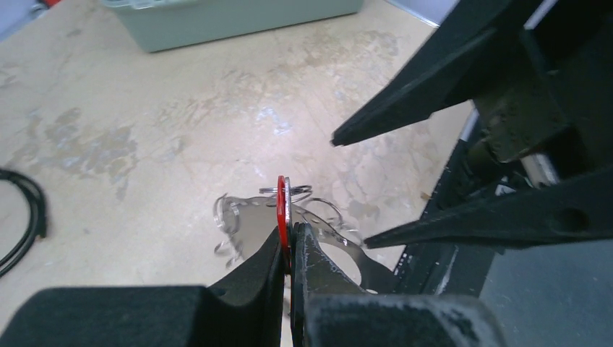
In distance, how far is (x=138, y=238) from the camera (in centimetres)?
40.4

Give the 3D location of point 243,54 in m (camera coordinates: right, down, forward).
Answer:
(-0.116, -0.207, 0.527)

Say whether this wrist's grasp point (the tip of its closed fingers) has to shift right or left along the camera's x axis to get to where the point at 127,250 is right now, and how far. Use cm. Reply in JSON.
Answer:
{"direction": "left", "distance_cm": 22.9}

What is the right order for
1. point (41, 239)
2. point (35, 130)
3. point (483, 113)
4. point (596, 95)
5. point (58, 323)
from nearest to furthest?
1. point (58, 323)
2. point (596, 95)
3. point (483, 113)
4. point (41, 239)
5. point (35, 130)

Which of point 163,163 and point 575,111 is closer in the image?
point 575,111

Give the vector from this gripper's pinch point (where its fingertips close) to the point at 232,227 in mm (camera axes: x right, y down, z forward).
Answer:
(-99, 45, 273)

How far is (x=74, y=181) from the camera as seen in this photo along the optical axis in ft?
1.386

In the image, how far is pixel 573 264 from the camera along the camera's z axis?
440 mm

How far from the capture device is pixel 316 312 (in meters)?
0.034

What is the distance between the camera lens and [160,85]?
490 millimetres

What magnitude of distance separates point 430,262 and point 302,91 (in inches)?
12.80

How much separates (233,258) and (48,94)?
381 mm

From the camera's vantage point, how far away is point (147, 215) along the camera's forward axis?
0.416m

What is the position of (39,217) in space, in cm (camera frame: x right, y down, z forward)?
(-35.0, 5.3, 39.5)

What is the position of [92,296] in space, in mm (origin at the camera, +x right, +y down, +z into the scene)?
(-24, 13, 34)

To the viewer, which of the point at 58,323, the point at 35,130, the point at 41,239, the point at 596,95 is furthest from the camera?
the point at 35,130

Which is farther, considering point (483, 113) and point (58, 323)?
point (483, 113)

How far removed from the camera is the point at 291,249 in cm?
12.3

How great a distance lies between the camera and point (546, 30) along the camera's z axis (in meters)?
0.119

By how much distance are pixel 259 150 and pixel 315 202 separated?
0.115 metres

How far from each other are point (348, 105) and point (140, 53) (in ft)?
1.162

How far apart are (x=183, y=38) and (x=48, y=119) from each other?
23.2 centimetres

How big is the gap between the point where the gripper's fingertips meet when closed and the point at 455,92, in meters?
0.099

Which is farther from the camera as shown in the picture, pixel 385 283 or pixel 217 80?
pixel 217 80

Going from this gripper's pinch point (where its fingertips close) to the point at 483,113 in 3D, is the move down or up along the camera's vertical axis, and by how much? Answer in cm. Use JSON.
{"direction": "up", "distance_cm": 5.7}

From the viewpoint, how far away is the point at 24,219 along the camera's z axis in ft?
1.308
